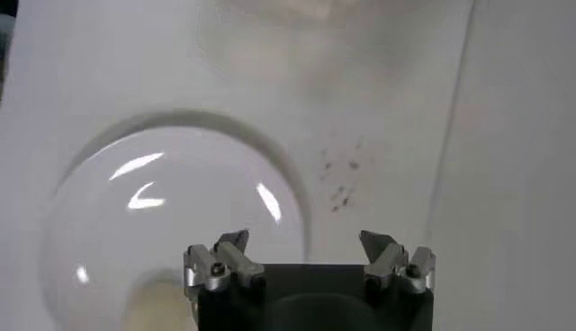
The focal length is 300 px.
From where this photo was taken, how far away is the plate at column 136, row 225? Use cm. 37.7
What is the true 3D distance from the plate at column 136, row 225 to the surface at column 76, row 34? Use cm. 24.3
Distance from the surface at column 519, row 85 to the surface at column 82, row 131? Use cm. 57.5
